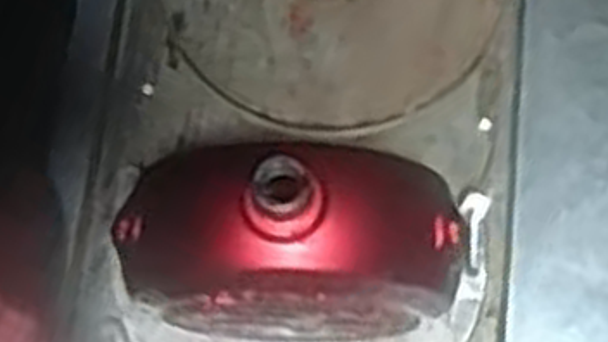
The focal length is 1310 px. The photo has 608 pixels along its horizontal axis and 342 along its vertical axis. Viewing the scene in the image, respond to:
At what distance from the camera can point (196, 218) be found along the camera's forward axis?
1.640 feet

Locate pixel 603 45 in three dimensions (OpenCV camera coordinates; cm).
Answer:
(14.5, -6.1, 64.4)

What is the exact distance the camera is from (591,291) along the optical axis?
60.3 centimetres

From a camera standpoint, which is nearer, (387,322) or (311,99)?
(387,322)

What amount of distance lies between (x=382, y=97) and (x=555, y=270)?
121 millimetres

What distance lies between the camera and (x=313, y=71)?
0.660 metres

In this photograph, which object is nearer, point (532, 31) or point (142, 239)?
point (142, 239)

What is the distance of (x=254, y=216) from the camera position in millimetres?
485

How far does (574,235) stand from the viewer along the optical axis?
60.5 centimetres

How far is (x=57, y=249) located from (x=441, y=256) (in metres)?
0.211

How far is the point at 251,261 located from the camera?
0.493 meters

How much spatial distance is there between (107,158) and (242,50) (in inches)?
3.50

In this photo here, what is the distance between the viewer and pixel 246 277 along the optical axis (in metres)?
0.500

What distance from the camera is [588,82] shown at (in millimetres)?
638

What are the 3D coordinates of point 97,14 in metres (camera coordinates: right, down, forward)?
(-0.108, -0.082, 0.677)

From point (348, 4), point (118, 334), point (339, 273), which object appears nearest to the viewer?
point (339, 273)

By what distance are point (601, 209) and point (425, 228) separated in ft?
0.416

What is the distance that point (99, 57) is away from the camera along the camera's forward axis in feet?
2.197

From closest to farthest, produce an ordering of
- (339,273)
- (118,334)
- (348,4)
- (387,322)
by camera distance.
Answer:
(339,273) → (387,322) → (118,334) → (348,4)

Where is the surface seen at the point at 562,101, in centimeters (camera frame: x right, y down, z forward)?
(12.3, -3.4, 63.4)

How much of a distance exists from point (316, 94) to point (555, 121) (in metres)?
0.117

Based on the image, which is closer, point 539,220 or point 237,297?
point 237,297

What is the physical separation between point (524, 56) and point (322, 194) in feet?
0.619
